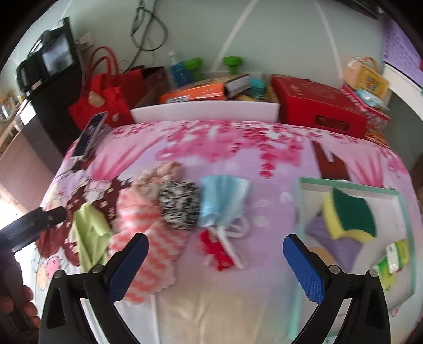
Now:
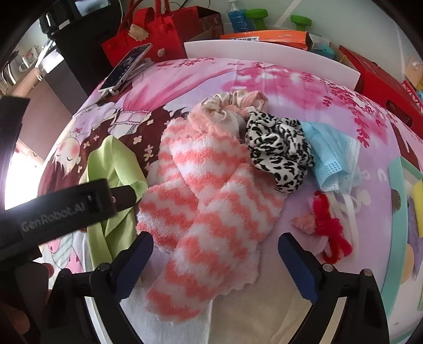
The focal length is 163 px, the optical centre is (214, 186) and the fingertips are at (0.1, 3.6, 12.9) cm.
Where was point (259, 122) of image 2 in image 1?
[167, 189]
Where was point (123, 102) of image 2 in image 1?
[91, 171]
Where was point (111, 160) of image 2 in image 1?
[89, 218]
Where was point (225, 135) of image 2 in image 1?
[145, 204]
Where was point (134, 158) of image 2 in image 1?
[103, 217]
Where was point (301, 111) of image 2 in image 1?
[209, 165]
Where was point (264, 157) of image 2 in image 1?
[167, 212]
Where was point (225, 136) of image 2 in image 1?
[145, 204]
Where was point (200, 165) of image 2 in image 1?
[134, 222]
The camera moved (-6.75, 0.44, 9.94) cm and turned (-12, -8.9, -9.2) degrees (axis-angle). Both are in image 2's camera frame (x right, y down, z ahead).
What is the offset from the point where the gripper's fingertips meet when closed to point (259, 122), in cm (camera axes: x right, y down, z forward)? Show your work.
Match in image 1: (167, 189)
Lens distortion: too large to triangulate
Estimated depth ≈ 12.9 cm
Right of the camera ≈ 3.9 cm
Down from the camera ≈ -5.6 cm
From the fingertips = (right, down, depth) − fingertips = (3.9, -5.6, 12.9) − (0.1, 3.6, 12.9) = (3.8, -9.2, 0.0) cm
Is that point where the fingertips would close? no
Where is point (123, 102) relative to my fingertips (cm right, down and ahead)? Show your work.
Match in image 1: (91, 171)
Lens distortion: too large to triangulate
Estimated depth ≈ 23.0 cm
Right of the camera ≈ -16.2 cm
Down from the camera ≈ -15.1 cm
From the fingertips = (right, down, depth) − fingertips = (-16.2, -15.1, 23.0) − (0.1, 3.6, 12.9) = (-16.3, -18.7, 10.1) cm
Is that point where the fingertips would close? no
